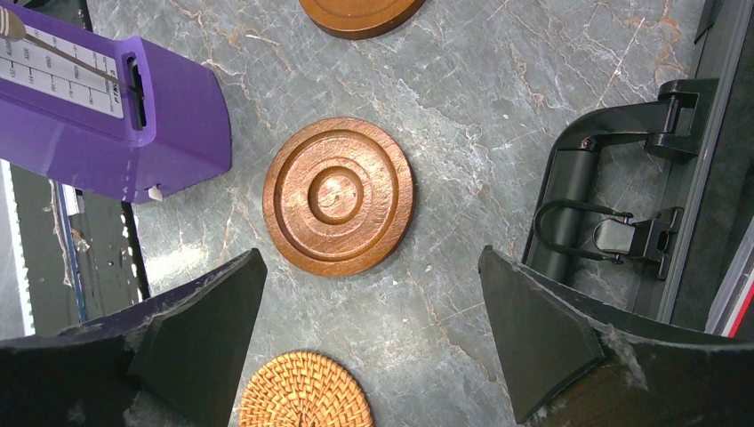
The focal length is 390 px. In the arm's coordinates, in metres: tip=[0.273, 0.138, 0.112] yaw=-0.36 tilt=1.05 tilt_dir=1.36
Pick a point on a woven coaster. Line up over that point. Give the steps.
Woven coaster: pixel (302, 393)
Spot straight below the gripper: (413, 262)
Error right in the image ≈ -0.075 m
Error up in the image ≈ -0.087 m
Image right, in the arm's axes = (cos(yaw), sin(yaw)) = (cos(-0.36), sin(-0.36)) = (0.936, -0.352)
Image up, in the arm's axes = (-sin(yaw), cos(yaw)) = (0.352, 0.936)
Move = error right × image right + error up × image up = -0.075 × (0.936, -0.352) + (-0.087) × (0.352, 0.936) = (-0.101, -0.055) m
New position = tip + move = (0.273, 0.138) + (-0.101, -0.055) = (0.172, 0.083) m
Length of the move = √((-0.101)² + (-0.055)²) = 0.115 m
Lined up before moving (within 0.02 m)? 0.115 ≥ 0.02, so no
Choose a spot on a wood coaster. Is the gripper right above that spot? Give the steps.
Wood coaster: pixel (339, 182)
Spot straight below the gripper: (413, 262)
Error right in the image ≈ -0.051 m
Error up in the image ≈ 0.055 m
Image right, in the arm's axes = (cos(yaw), sin(yaw)) = (cos(-0.36), sin(-0.36)) = (0.936, -0.352)
Image up, in the arm's axes = (-sin(yaw), cos(yaw)) = (0.352, 0.936)
Move = error right × image right + error up × image up = -0.051 × (0.936, -0.352) + 0.055 × (0.352, 0.936) = (-0.028, 0.069) m
New position = tip + move = (0.273, 0.138) + (-0.028, 0.069) = (0.245, 0.207) m
Length of the move = √((-0.028)² + 0.069²) = 0.074 m
Lined up (within 0.02 m)? 0.074 ≥ 0.02, so no
